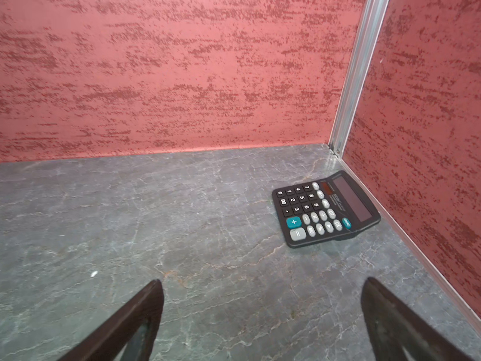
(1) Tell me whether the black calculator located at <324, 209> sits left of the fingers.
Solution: No
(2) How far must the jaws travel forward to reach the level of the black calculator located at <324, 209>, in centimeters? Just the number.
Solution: 21.0
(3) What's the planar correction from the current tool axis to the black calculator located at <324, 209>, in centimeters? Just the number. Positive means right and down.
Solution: 10.9, 10.9
